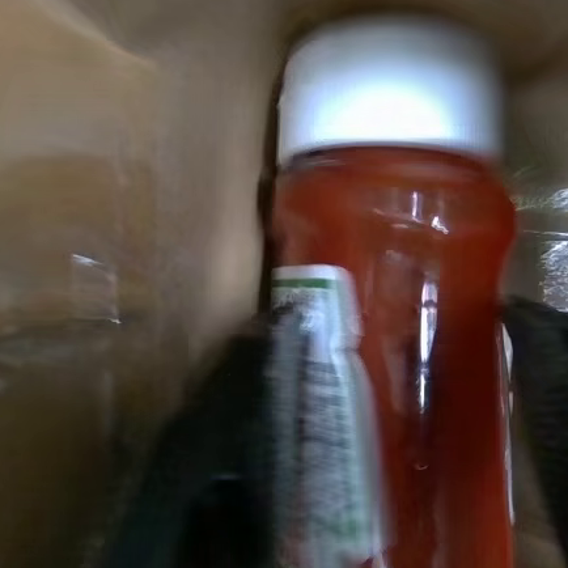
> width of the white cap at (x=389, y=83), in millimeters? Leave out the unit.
24
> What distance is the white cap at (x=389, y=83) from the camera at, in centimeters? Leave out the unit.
9.6
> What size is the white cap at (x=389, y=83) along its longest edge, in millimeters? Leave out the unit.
43
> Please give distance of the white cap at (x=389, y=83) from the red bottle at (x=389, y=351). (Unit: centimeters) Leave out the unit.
5.0
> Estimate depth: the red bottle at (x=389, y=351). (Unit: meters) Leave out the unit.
0.095
